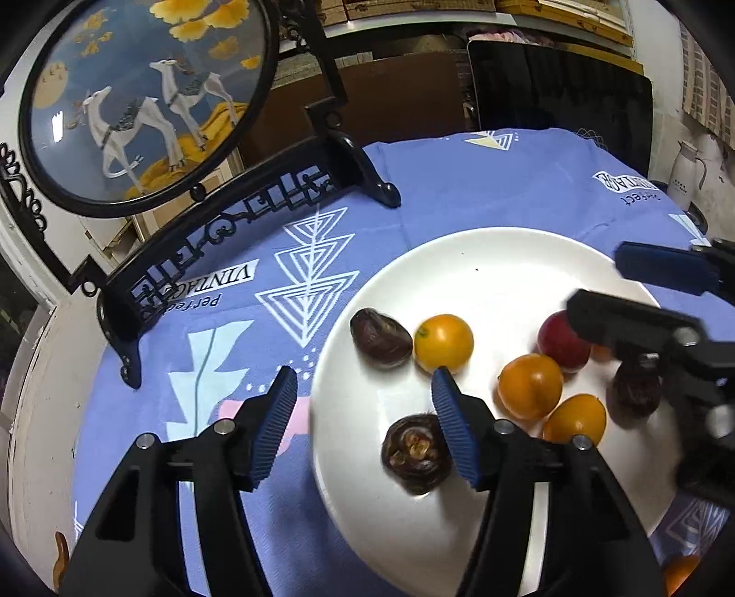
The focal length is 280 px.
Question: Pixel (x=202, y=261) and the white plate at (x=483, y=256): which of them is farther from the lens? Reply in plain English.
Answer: Pixel (x=202, y=261) lies farther out.

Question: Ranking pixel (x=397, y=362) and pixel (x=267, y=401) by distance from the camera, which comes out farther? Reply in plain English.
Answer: It would be pixel (x=397, y=362).

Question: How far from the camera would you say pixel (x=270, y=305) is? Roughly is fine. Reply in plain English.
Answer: The camera is 26 centimetres from pixel (x=270, y=305).

